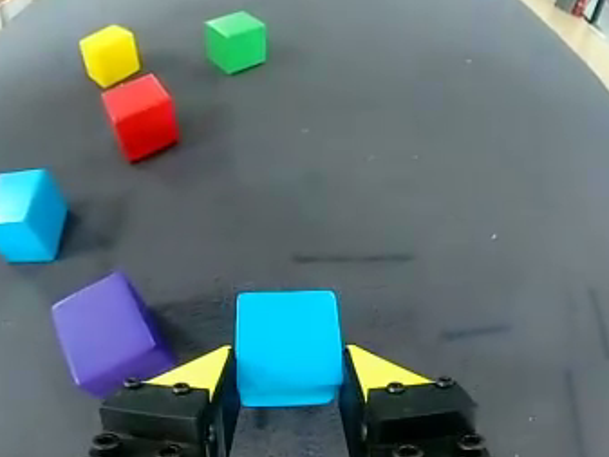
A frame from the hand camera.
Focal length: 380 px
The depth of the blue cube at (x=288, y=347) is 10.1 centimetres.
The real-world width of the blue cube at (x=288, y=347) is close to 3.0 centimetres.
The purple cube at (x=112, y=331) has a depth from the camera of 10.3 centimetres.
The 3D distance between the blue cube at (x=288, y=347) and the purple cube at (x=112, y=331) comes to 5.4 centimetres.
